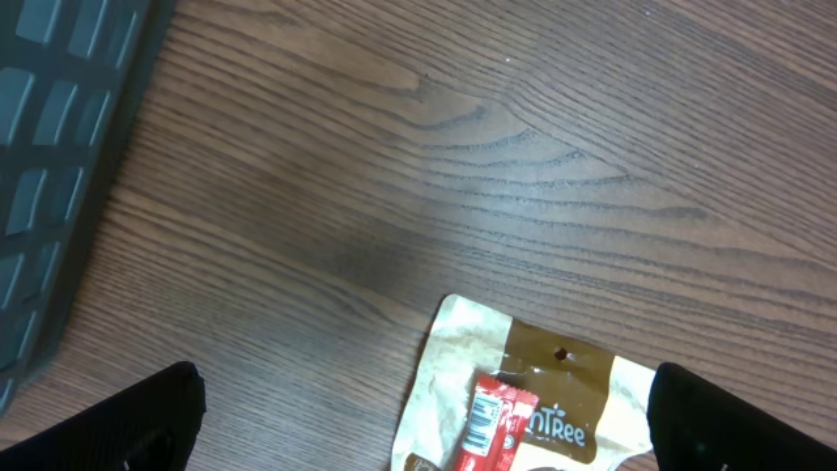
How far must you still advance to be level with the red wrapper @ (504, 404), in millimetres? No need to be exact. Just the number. 96
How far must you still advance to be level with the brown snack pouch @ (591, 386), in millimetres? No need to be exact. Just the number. 120
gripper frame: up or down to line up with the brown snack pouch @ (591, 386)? down
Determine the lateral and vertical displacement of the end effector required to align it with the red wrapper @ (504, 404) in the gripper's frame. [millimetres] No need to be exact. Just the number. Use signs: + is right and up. [+46, -111]
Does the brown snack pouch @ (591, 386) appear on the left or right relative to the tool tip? right
